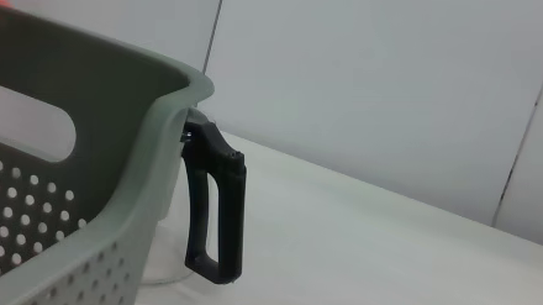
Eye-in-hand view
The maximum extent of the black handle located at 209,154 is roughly 10.7 centimeters.
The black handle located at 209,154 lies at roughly 49.2 centimeters from the camera.
